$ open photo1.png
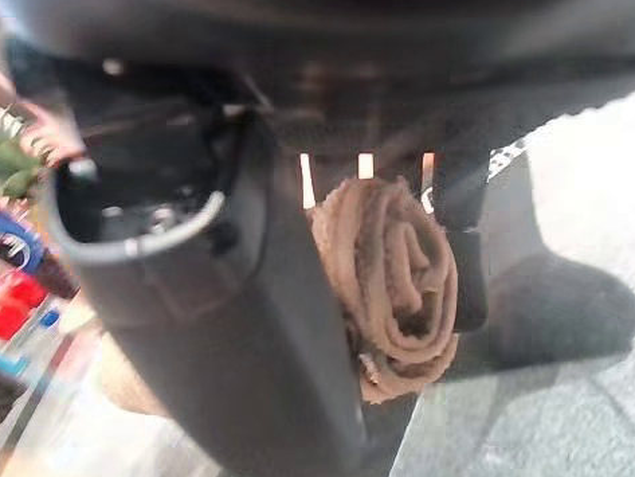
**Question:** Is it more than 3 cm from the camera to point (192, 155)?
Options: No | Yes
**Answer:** Yes

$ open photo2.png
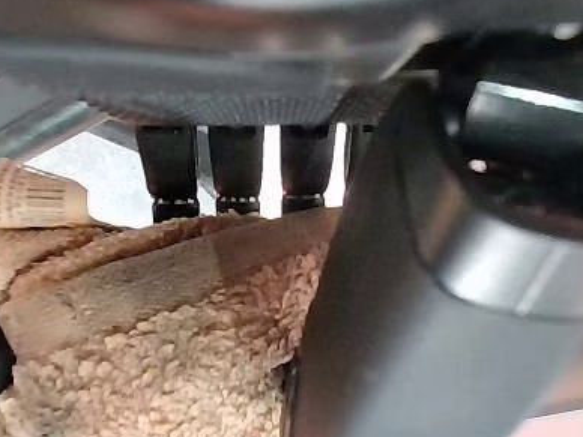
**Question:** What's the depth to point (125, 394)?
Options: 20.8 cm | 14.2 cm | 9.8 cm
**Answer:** 9.8 cm

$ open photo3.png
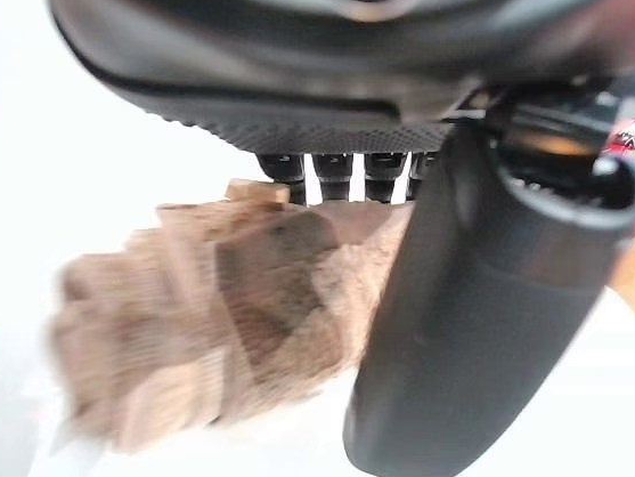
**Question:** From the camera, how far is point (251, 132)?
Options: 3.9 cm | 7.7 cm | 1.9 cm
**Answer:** 7.7 cm

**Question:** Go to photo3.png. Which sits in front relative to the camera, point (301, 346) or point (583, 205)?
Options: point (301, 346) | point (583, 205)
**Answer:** point (583, 205)

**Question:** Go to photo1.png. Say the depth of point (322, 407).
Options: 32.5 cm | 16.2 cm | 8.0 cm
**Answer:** 8.0 cm

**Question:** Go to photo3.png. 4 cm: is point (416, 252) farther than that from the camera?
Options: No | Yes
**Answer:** Yes

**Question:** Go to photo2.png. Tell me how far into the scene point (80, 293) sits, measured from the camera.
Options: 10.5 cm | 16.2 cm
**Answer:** 10.5 cm

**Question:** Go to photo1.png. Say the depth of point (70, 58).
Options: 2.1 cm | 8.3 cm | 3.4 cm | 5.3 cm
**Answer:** 5.3 cm

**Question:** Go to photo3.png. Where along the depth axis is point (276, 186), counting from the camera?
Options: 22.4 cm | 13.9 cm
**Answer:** 13.9 cm

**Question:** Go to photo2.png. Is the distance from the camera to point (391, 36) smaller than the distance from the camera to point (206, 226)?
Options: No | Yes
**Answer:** Yes

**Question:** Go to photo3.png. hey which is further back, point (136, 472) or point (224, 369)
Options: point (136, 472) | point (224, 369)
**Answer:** point (136, 472)

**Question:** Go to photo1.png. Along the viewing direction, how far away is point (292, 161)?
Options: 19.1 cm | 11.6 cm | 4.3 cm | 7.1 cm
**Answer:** 7.1 cm

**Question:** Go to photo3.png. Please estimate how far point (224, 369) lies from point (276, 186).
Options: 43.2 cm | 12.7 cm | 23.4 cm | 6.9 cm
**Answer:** 6.9 cm

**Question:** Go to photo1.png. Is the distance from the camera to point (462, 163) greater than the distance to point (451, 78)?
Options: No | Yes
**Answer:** Yes

